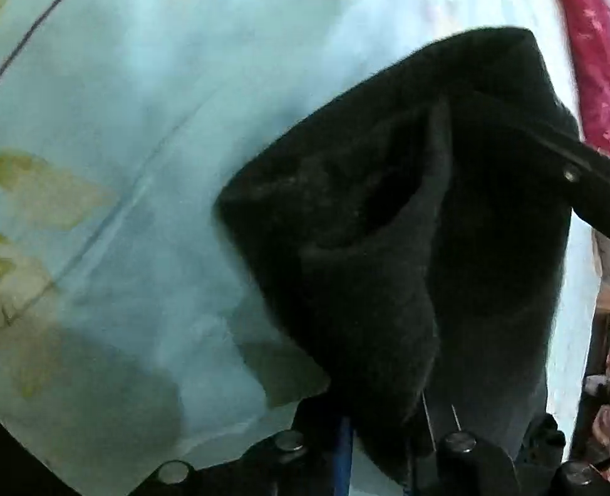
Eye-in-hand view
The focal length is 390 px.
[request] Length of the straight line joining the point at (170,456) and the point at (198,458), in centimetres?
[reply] about 1.0 centimetres
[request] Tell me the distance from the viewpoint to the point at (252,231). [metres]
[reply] about 0.107 metres
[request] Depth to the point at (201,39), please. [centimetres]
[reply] about 9.1 centimetres
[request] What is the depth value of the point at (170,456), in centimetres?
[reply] about 9.1 centimetres
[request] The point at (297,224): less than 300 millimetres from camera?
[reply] yes
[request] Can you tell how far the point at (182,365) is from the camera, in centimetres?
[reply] about 9.5 centimetres
